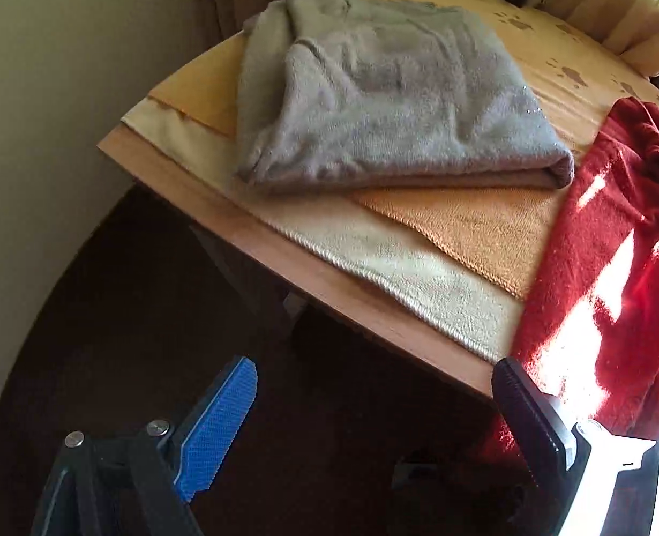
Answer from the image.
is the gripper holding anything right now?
no, its jaws are open with nothing gripped between them.
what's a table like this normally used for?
it's normally used as a flat surface for putting things on, or for working or eating at.
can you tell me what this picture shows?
an open gripper is in front of a wooden-edged table with a folded grey cloth, some yellow and orange cloths and a red cloth hanging over the side in the sunlight.
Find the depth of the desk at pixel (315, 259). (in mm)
around 181 mm
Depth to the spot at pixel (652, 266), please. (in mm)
around 150 mm
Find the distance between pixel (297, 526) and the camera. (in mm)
around 653 mm
